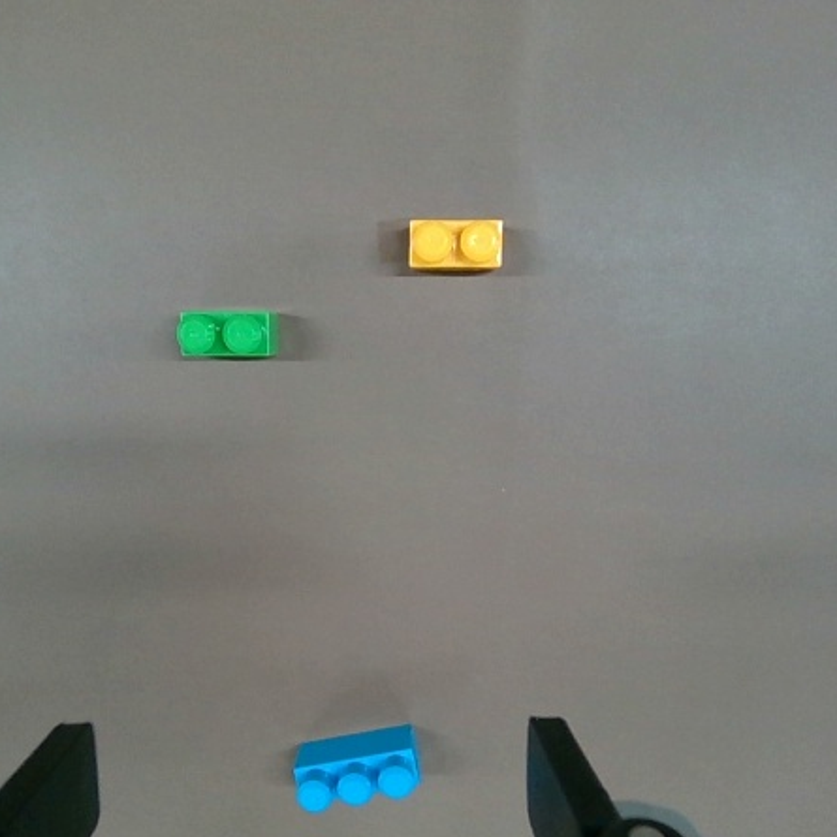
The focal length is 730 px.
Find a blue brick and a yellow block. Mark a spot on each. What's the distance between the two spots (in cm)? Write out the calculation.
Blue brick: pixel (362, 764), depth ≈ 55.3 cm
Yellow block: pixel (441, 243), depth ≈ 48.5 cm
Difference across the image ≈ 38.0 cm
Depth difference = 55.3 − 48.5 = 6.8 cm
Total distance = √(difference across the image² + depth difference²) = √(38.0² + 6.8²) = 38.6 cm
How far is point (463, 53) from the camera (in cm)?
50.3
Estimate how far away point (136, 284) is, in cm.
54.2
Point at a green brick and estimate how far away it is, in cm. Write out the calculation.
Location: (211, 335)
Edges: (177, 334), (277, 334)
Apparent size = 277 − 177 = 100 px
True size ≈ 6.7 cm
Depth = focal length × true size ÷ apparent size = 730 × 6.7 ÷ 100 = 48.9 cm
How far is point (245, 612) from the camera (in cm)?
58.0
